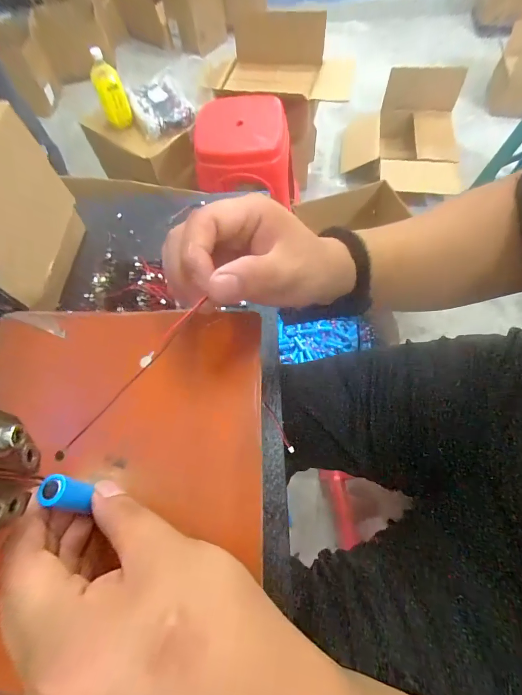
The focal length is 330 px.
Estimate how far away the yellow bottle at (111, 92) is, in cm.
100.3
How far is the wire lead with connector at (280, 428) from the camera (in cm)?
32.9
